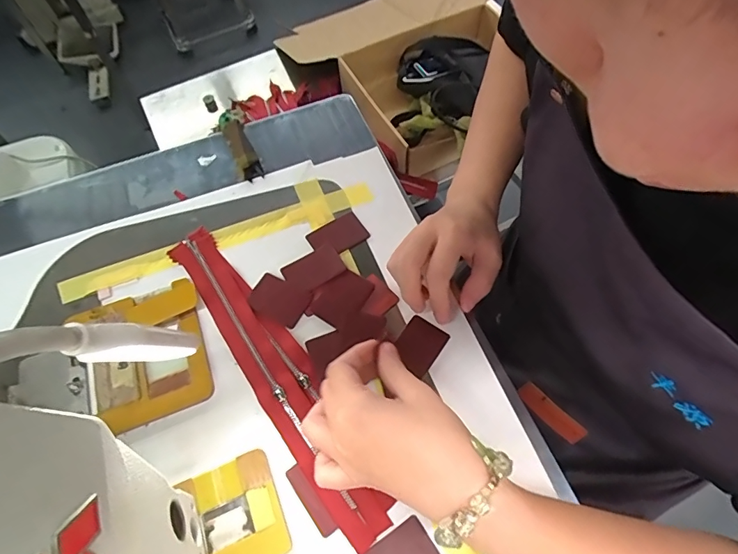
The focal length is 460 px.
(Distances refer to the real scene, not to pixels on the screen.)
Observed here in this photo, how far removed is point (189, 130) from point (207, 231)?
748 millimetres

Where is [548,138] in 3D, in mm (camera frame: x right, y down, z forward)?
(116, -90, 296)

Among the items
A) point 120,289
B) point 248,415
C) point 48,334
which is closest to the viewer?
point 48,334

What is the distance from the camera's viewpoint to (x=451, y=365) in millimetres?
370

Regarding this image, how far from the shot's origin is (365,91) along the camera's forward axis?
895 millimetres

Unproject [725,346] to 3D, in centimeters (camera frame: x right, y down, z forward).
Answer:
(16.3, 3.2, 21.0)

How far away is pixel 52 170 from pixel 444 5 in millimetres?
2118

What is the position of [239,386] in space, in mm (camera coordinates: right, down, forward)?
(-103, 87, 363)

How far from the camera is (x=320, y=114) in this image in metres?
0.524

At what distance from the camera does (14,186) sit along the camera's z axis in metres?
0.641

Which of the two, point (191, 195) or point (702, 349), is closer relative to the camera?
point (702, 349)

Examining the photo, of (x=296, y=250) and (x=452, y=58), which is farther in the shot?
(x=452, y=58)

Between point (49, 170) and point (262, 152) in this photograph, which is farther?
point (49, 170)

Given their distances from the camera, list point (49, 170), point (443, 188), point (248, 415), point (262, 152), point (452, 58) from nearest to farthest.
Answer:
point (248, 415) → point (262, 152) → point (49, 170) → point (443, 188) → point (452, 58)

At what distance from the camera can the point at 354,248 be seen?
0.419 metres

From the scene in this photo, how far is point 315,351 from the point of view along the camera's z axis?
371 mm

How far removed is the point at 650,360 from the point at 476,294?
0.402ft

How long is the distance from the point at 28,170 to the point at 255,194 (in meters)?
0.410

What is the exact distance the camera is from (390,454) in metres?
0.253

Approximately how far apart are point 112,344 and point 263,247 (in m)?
0.250

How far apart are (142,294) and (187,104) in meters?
0.736

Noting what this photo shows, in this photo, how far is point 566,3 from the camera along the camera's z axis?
0.346 ft

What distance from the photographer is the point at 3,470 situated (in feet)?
0.409
